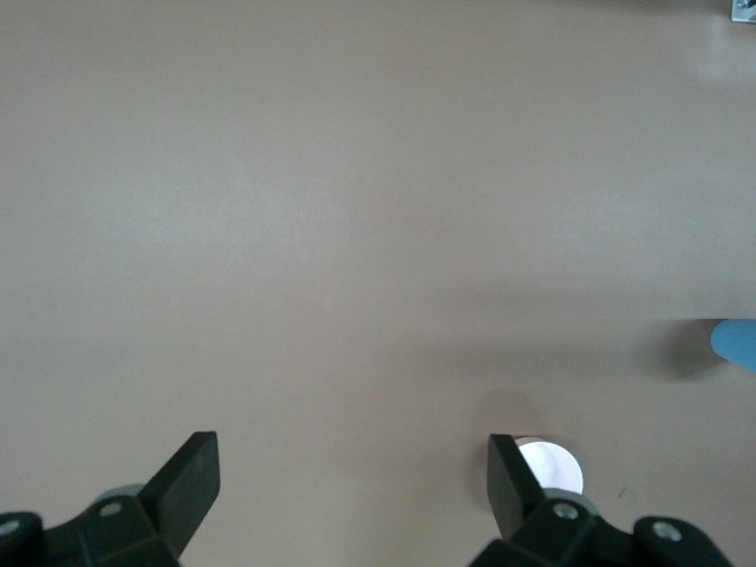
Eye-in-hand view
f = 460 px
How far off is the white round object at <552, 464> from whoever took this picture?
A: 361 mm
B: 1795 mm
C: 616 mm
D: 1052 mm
C
